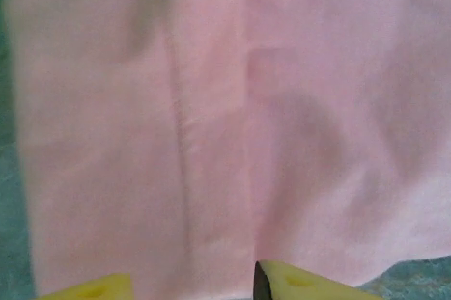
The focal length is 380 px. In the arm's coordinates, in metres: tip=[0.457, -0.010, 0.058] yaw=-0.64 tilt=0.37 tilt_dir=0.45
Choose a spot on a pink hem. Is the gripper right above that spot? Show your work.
Pink hem: at (202, 198)
Going straight down, the gripper lands at: (172, 224)
Gap right in the image ≈ 0.011 m
Gap up in the image ≈ 0.009 m
Image right, in the arm's axes = (cos(yaw), sin(yaw)) = (cos(-0.64), sin(-0.64)) = (0.802, -0.597)
Image up, in the arm's axes = (-sin(yaw), cos(yaw)) = (0.597, 0.802)
Move = gap right * image right + gap up * image up = 0.011 * (0.802, -0.597) + 0.009 * (0.597, 0.802) = (0.014, 0.001) m
Target = tip + move = (0.457, -0.010) + (0.014, 0.001) = (0.471, -0.009) m
Distance to move = sqrt(0.014^2 + 0.001^2) = 0.014 m
Lined up (within 0.02 m)? 0.014 < 0.02, so yes
